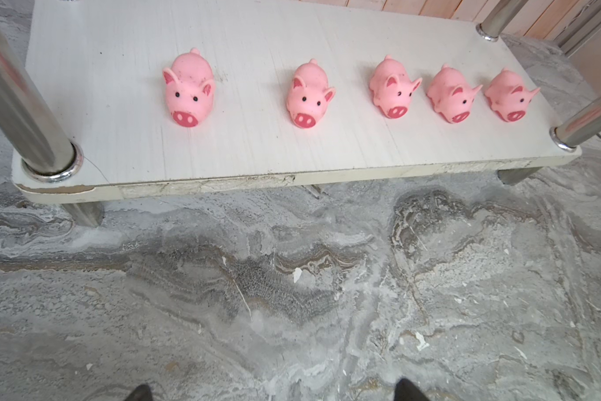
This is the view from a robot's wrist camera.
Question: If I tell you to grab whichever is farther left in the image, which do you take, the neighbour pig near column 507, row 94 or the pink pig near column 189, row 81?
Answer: The pink pig

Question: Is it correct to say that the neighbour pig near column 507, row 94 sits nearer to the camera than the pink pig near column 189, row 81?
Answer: No

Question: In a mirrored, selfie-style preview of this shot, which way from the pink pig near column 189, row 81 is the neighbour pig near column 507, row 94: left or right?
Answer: Left

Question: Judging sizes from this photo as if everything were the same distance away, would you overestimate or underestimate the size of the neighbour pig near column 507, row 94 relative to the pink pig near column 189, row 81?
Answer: Underestimate

